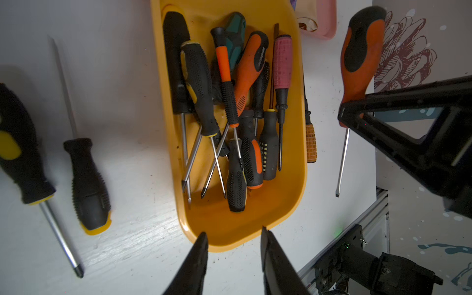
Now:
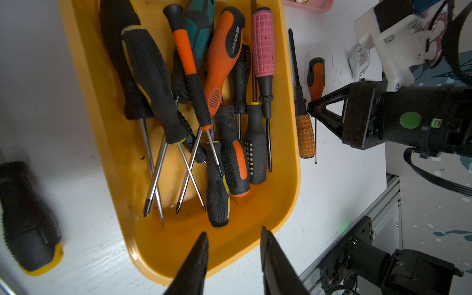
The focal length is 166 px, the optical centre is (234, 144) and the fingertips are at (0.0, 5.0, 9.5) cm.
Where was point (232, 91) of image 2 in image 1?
[252, 99]
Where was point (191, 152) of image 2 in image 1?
[217, 146]
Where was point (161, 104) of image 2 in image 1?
[204, 102]
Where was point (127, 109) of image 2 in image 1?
[174, 104]
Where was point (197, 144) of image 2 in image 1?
[223, 140]
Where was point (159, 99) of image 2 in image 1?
[203, 98]
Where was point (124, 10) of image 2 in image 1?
[180, 28]
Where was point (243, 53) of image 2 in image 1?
[264, 68]
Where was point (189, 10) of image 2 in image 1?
[228, 31]
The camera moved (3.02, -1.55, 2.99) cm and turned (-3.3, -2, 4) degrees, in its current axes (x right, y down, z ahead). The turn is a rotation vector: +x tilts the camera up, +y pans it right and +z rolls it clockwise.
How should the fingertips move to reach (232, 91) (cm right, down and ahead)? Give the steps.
Match in image 1: (252, 99)
Lens distortion: small
Without the rotation = (252, 99) rotated by (3.3, 2, -4) degrees = (255, 87)
Disparity in x = 255 - 232 = 23 px
Pixels from centre = 255 - 234 = 21 px
Depth = (focal length * move right - pixels from centre * move ahead) / disparity = (166 * 3.02 - 21 * 2.99) / 23 = (501.32 - 62.79) / 23 = 438.53 / 23 = 19.1 cm
Right of the camera ≈ -0.2 cm
Down from the camera ≈ -5.7 cm
From the fingertips = (right, down, depth) - fingertips = (-0.2, -5.7, 19.1) - (0.0, 5.0, 9.5) = (-0.2, -10.7, 9.6) cm
Between the fingers? no
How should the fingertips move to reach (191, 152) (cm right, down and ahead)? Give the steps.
Match in image 1: (217, 146)
Lens distortion: small
Without the rotation = (217, 146) rotated by (3.3, 2, -4) degrees = (223, 137)
Disparity in x = 223 - 191 = 32 px
Pixels from centre = 223 - 234 = -11 px
Depth = (focal length * move right - pixels from centre * move ahead) / disparity = (166 * 3.02 - (-11) * 2.99) / 32 = (501.32 - (-32.89)) / 32 = 534.21 / 32 = 16.7 cm
Right of the camera = (x - centre x) * depth / focal length = (191 - 234) * 16.7 / 166 = -4.3 cm
Down from the camera = (y - centre y) * depth / focal length = (152 - 144) * 16.7 / 166 = 0.8 cm
From the fingertips = (right, down, depth) - fingertips = (-4.3, 0.8, 16.7) - (0.0, 5.0, 9.5) = (-4.3, -4.2, 7.2) cm
Between the fingers? no
